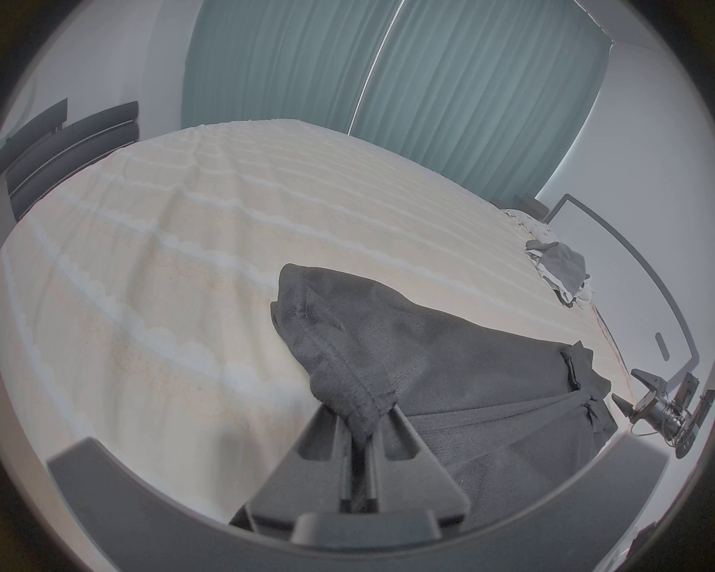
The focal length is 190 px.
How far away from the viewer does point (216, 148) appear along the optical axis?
28.2 cm

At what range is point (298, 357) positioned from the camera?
0.103 meters

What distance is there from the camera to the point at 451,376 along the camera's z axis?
0.446 feet

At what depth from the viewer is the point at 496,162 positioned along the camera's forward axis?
3.827ft

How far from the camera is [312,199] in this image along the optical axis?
243 millimetres

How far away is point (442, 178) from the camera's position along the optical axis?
0.931 metres

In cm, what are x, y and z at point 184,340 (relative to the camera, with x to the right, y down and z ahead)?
(-10.1, 3.2, 8.7)

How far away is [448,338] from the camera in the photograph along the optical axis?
159 millimetres

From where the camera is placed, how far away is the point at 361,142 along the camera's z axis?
851 millimetres

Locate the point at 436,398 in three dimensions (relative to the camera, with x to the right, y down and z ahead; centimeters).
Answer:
(5.6, 8.0, 11.9)

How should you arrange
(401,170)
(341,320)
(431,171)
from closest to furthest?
(341,320) → (401,170) → (431,171)

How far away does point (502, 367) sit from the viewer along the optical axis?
161 mm

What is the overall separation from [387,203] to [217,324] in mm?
312

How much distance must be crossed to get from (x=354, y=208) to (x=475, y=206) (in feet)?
2.393

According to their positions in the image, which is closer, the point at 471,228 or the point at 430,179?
the point at 471,228

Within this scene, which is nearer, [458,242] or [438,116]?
[458,242]

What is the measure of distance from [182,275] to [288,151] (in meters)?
0.398

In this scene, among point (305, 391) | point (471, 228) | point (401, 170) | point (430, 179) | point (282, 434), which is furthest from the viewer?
point (430, 179)

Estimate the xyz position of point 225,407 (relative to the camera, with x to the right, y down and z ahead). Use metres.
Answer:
(-0.065, 0.060, 0.074)

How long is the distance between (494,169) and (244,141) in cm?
174.2

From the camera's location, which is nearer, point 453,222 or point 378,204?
point 378,204

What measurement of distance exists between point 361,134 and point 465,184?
3.016ft

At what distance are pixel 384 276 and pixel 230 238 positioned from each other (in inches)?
5.84
